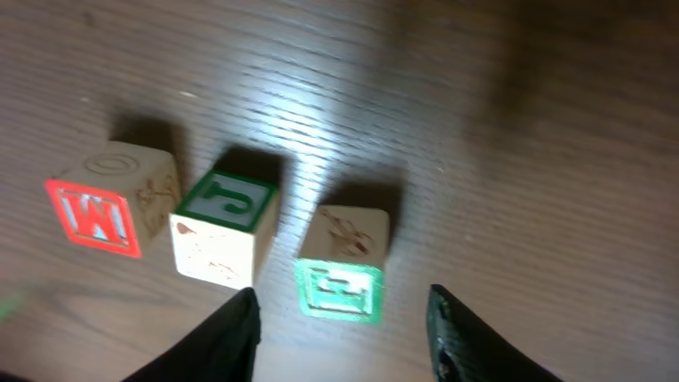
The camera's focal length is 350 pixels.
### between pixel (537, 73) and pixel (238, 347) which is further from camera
pixel (537, 73)

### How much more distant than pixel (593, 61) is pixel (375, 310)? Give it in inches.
approx. 1.1 inches

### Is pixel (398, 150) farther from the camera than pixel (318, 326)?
no

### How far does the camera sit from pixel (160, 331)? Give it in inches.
approx. 8.5 inches

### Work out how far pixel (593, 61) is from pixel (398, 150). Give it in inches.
approx. 2.4 inches

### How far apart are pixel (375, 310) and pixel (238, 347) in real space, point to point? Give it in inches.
approx. 2.3 inches

